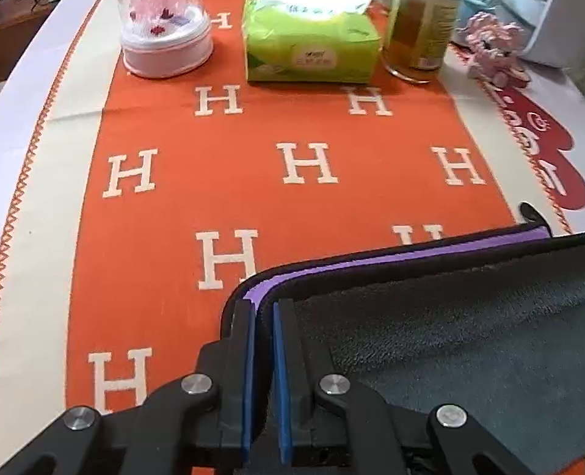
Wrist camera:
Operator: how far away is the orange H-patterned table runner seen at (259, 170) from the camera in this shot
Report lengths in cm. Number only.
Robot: 31.2
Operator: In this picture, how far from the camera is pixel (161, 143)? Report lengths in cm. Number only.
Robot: 31.9
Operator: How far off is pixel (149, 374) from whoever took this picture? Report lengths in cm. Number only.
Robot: 22.0
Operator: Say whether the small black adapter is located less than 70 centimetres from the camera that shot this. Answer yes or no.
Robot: Not in the image
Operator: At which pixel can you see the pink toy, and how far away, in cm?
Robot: (497, 44), 38.2 centimetres
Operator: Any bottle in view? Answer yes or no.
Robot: Yes
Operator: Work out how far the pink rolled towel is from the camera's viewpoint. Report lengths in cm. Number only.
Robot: Not visible
